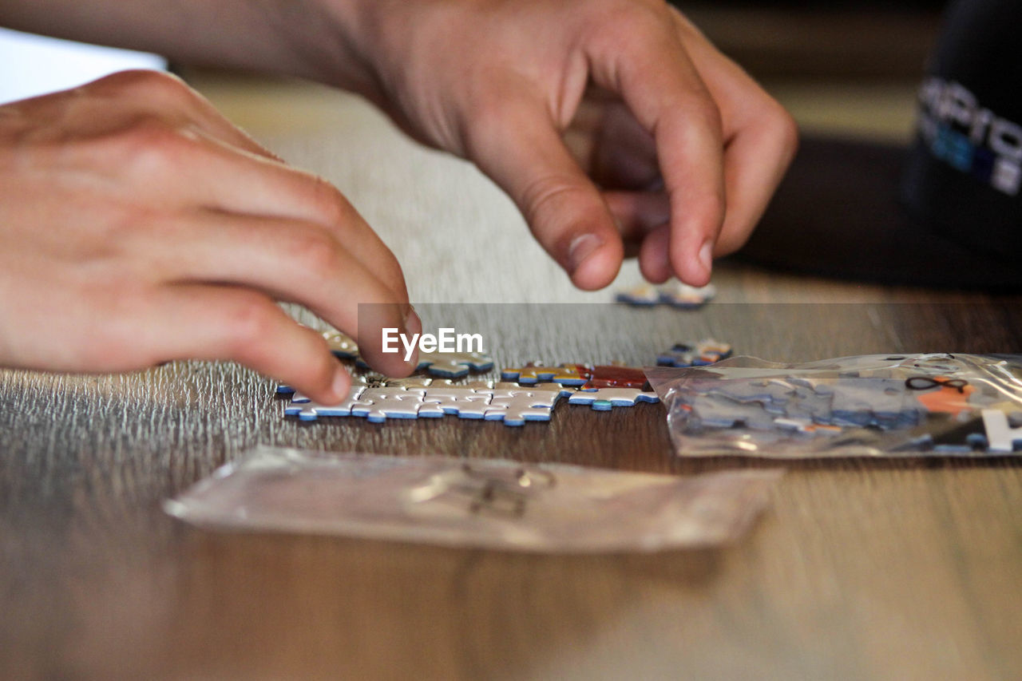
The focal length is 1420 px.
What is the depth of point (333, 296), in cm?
32.9
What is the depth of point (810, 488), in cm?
30.7
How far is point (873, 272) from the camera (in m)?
0.461
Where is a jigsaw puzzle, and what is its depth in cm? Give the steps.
Pixel: (459, 401)
Endpoints: (287, 405), (658, 399)
Size in the image = sqrt((658 - 287)^2 + (405 - 399)^2) = 371 px
Real size ≈ 8.9 cm
Depth = focal length * real size / size in the image = 1420 * 8.9 / 371 = 34.1 cm
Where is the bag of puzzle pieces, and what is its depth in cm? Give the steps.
Pixel: (477, 504)
Endpoints: (164, 504), (758, 514)
Size in the image = sqrt((758 - 164)^2 + (514 - 504)^2) = 594 px
Real size ≈ 12.1 cm
Depth = focal length * real size / size in the image = 1420 * 12.1 / 594 = 28.9 cm
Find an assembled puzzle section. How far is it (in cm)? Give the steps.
Pixel: (489, 395)
Endpoints: (277, 392), (728, 352)
Size in the image = sqrt((728 - 277)^2 + (392 - 352)^2) = 453 px
Real size ≈ 11.1 cm
Depth = focal length * real size / size in the image = 1420 * 11.1 / 453 = 34.8 cm
